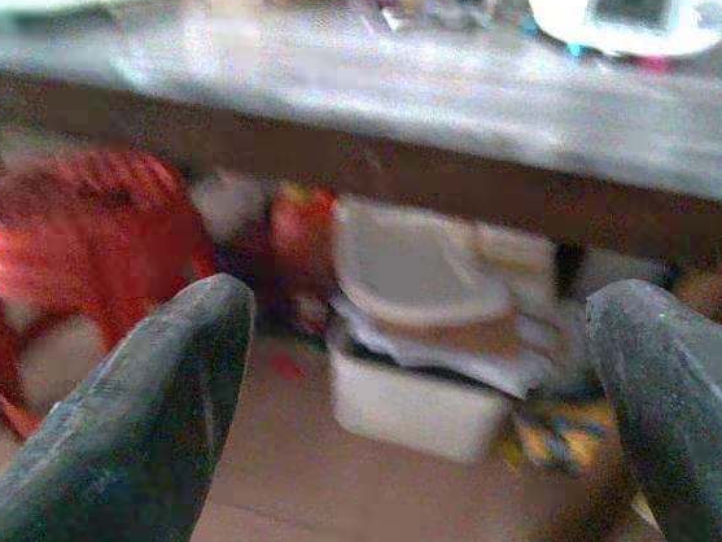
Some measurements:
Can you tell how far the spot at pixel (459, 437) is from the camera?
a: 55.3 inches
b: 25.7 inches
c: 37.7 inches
c
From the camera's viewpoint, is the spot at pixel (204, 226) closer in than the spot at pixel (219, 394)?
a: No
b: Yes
a
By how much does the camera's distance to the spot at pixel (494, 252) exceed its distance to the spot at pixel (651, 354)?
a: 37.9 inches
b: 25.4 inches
a
